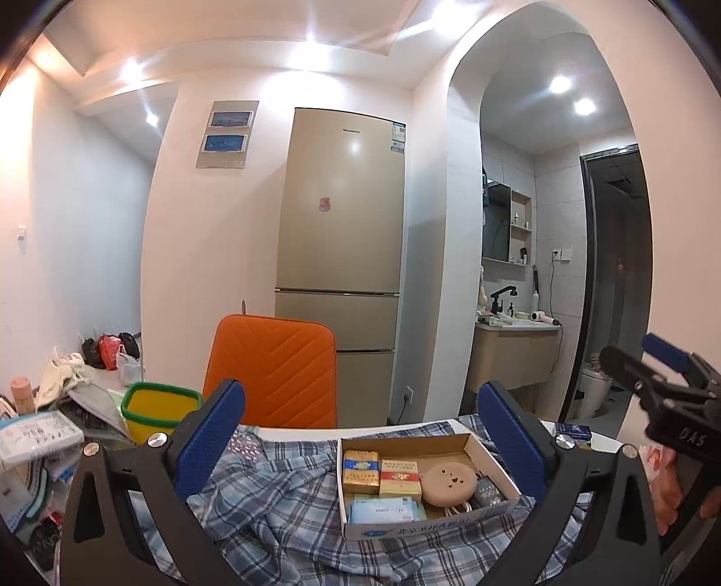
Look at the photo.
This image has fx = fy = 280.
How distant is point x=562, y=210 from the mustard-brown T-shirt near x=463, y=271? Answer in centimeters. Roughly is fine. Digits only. Mustard-brown T-shirt not visible.
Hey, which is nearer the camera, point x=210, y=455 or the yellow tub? point x=210, y=455
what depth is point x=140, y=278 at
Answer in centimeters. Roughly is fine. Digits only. 130
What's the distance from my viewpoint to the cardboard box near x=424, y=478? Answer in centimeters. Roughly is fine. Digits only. 32
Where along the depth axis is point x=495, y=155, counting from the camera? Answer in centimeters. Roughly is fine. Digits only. 181
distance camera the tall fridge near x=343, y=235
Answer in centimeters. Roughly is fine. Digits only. 108
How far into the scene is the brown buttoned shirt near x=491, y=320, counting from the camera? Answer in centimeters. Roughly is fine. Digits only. No brown buttoned shirt visible.
